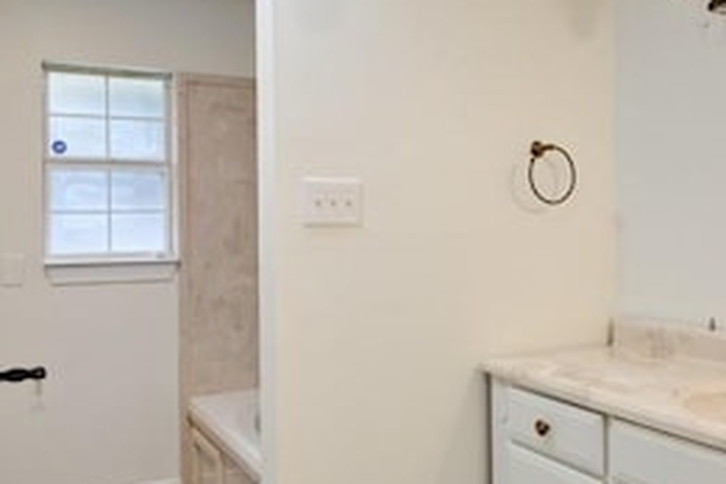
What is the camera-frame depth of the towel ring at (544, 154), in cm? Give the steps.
Edges: (550, 142), (550, 206)
Actual span across the line of sight: about 20.5 cm
Span in the image = 206 - 142 = 64 px
Focal length: about 700 px
Depth = focal length * actual span / span in the image = 700 * 20.5 / 64 = 224.2 cm
